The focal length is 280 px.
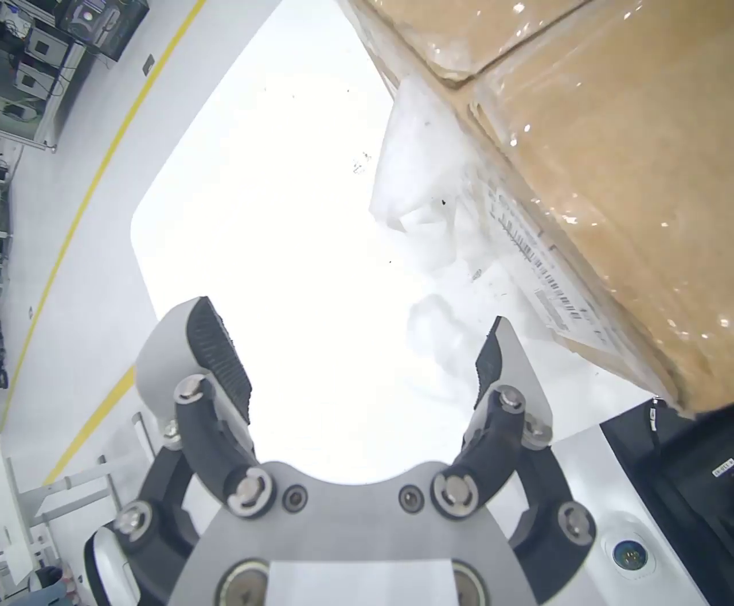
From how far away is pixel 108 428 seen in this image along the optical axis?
1752 millimetres

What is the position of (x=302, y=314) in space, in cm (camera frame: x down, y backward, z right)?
(1.1, -32.3, -6.4)

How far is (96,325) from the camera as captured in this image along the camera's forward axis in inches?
72.13

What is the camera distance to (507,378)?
3.61 inches

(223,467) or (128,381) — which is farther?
(128,381)

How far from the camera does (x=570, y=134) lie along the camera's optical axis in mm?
77

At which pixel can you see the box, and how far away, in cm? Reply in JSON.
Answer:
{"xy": [601, 144], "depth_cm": 7.3}

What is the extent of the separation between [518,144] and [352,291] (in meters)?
0.22

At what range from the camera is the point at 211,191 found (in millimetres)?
394

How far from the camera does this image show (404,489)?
6.1 centimetres

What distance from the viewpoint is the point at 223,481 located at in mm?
63

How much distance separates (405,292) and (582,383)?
16.2cm

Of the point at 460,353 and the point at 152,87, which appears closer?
the point at 460,353

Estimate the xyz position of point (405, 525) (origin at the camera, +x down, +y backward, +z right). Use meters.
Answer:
(0.045, -0.054, 0.010)

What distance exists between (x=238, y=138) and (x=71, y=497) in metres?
3.00

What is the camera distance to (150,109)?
1.58 m

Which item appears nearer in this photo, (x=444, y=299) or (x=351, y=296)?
(x=444, y=299)

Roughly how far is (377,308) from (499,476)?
8.68 inches
